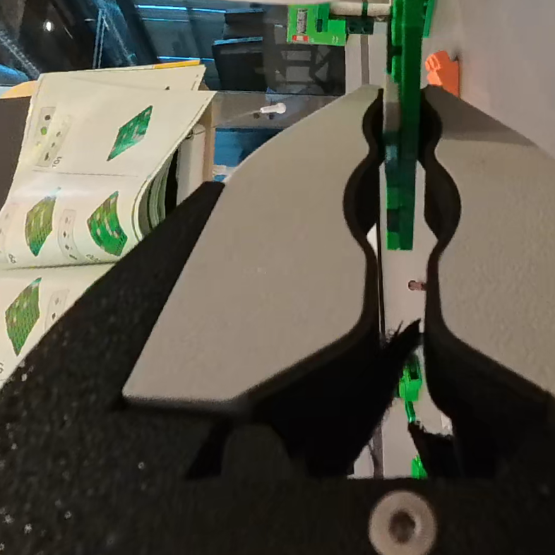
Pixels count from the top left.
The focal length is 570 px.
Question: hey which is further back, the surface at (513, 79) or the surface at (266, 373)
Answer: surface at (513, 79)

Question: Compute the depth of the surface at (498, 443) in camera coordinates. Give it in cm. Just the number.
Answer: 7.5

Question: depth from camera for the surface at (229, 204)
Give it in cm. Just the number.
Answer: 9.4

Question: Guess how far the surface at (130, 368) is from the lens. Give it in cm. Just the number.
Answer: 7.6

